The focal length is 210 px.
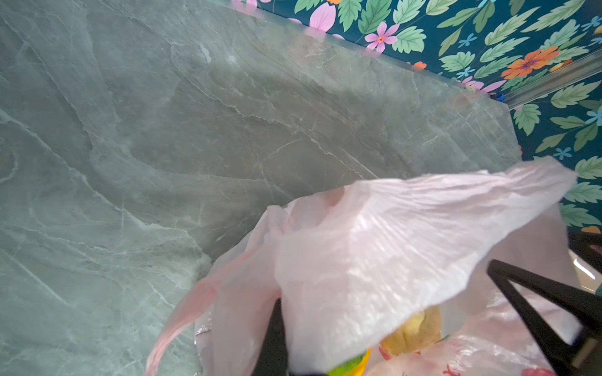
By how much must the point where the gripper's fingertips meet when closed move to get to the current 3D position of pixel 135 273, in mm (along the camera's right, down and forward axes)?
(-142, 22, 101)

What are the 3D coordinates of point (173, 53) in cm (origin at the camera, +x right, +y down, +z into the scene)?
(-13.7, -15.1, 24.8)

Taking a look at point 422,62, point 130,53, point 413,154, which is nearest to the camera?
point 130,53

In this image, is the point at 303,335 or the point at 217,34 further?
the point at 217,34

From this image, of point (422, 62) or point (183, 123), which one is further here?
point (422, 62)

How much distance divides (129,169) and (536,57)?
78.1cm

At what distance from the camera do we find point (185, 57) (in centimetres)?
25.3

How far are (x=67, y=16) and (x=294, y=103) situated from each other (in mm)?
254

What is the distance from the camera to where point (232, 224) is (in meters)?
0.236

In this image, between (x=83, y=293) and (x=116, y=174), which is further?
(x=116, y=174)

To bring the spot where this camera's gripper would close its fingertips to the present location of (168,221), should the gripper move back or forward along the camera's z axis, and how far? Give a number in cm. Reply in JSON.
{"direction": "forward", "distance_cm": 11.9}

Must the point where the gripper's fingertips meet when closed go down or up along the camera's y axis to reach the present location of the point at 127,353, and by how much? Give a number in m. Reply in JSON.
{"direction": "down", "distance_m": 0.083}

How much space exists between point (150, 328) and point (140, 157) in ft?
0.505

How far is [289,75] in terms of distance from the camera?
12.02 inches

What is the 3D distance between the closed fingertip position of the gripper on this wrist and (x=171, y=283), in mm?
161

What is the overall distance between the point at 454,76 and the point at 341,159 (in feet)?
1.377

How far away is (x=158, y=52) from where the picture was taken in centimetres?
24.2

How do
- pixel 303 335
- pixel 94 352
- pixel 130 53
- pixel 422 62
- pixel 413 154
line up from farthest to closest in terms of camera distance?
pixel 422 62, pixel 413 154, pixel 130 53, pixel 94 352, pixel 303 335

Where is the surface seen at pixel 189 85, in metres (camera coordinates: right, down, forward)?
(-0.118, -0.115, 0.248)

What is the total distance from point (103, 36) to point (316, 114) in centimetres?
25.8

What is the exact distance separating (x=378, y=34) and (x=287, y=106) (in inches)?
9.67

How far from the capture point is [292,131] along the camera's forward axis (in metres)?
0.288

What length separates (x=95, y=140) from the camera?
0.668 feet

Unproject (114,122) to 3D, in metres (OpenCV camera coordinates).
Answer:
(-0.177, -0.064, 0.212)

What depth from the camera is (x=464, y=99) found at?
475mm

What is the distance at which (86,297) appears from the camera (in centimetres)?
18.0

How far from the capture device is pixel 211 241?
22.4cm
